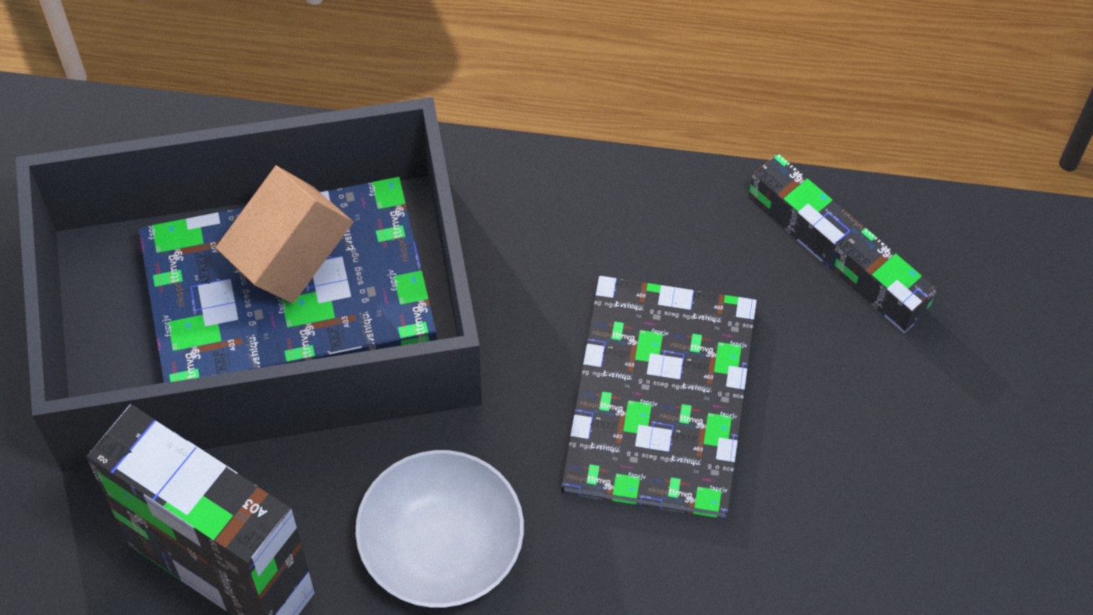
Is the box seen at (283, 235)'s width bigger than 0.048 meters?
yep
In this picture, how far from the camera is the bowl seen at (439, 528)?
~1.71 meters
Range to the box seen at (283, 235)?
~1.71 meters
